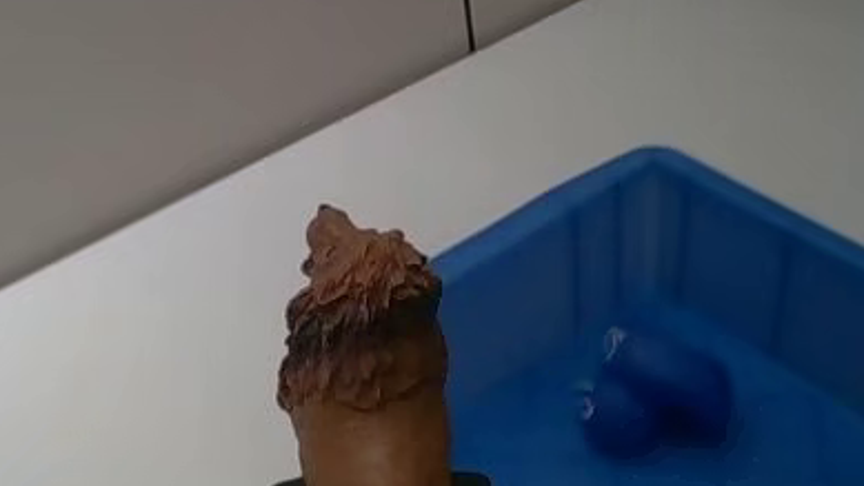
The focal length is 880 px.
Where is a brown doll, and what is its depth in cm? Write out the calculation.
Pixel: (367, 362)
Edge pixels: (301, 449), (447, 441)
Apparent size = √((447 - 301)² + (449 - 441)²) = 146 px
Physical size ≈ 2.8 cm
Depth = focal length × physical size / apparent size = 880 × 2.8 / 146 = 16.9 cm
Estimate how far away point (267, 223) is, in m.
0.458
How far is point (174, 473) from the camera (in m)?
0.343
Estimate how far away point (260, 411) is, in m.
0.362
